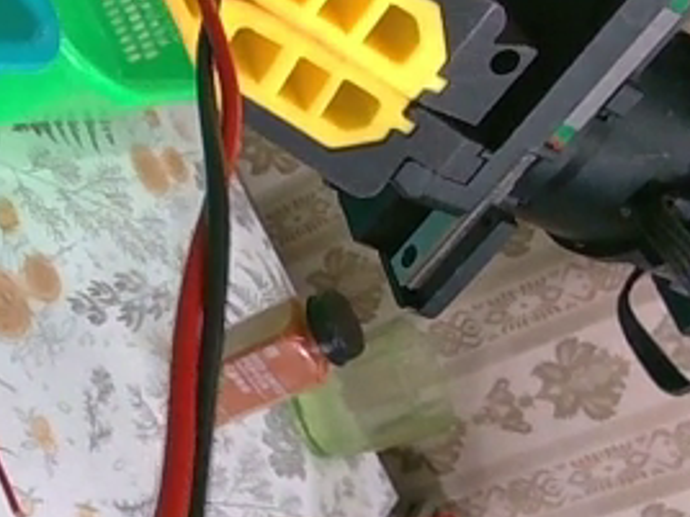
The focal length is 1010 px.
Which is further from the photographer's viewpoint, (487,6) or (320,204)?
(320,204)

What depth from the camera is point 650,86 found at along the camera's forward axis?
0.763ft

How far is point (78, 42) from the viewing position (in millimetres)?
647

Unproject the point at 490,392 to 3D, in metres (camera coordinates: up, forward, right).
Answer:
(-0.106, 0.843, 0.113)

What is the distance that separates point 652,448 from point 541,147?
0.648m

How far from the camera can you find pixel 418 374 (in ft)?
2.319

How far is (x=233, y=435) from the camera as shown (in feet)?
2.064

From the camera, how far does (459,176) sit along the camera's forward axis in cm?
22.0

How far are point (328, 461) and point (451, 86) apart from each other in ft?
1.839

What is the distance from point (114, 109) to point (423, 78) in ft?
1.121

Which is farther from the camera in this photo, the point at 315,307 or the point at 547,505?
the point at 547,505

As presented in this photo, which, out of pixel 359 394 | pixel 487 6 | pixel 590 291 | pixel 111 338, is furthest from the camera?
pixel 590 291

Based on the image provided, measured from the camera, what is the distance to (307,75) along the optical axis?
21.2 centimetres

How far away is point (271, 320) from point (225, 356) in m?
0.035

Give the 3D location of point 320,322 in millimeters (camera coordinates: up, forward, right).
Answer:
(-35, 567, -15)

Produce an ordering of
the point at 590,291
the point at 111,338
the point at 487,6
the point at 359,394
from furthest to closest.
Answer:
the point at 590,291, the point at 359,394, the point at 111,338, the point at 487,6

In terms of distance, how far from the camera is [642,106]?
0.759ft

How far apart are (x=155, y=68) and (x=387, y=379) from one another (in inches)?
10.30

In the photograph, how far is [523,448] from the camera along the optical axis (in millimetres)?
844

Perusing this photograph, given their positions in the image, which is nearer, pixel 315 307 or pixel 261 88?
pixel 261 88

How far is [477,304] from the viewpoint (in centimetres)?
83.1

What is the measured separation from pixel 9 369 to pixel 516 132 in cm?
33.1

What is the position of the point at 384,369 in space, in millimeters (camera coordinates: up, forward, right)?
(-72, 678, 24)
